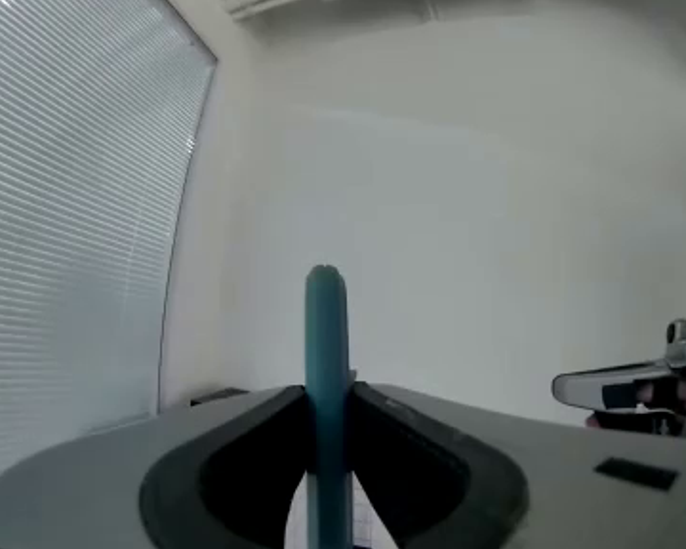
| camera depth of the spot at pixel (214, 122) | 1.110 m |
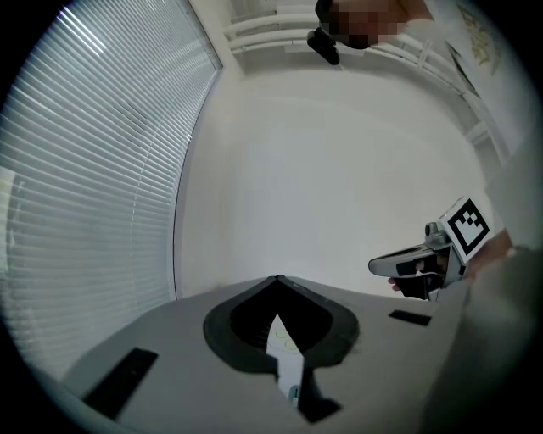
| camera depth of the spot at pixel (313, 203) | 0.625 m |
